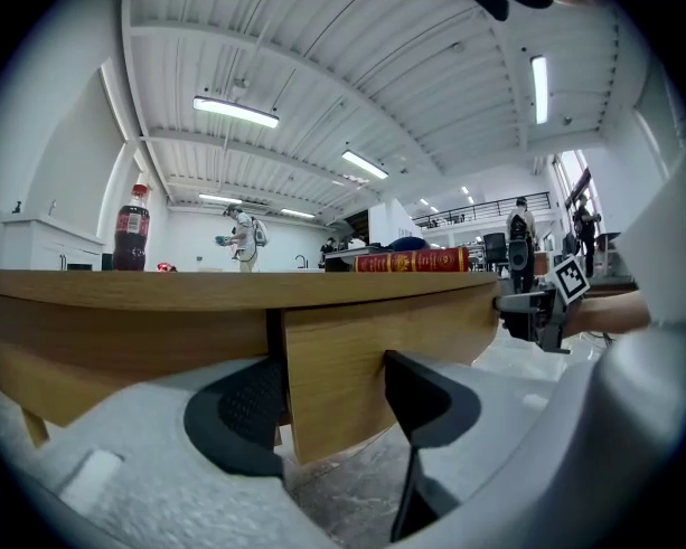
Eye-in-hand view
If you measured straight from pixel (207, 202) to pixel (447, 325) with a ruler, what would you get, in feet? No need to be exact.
20 feet
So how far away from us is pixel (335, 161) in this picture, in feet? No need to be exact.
11 feet
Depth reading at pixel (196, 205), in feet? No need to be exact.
13 feet
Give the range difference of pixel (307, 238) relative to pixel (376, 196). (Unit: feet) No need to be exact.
4 feet
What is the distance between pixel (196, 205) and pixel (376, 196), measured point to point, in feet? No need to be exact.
18 feet
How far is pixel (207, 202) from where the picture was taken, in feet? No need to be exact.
13 feet
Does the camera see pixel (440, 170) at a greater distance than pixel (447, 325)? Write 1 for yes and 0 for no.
1
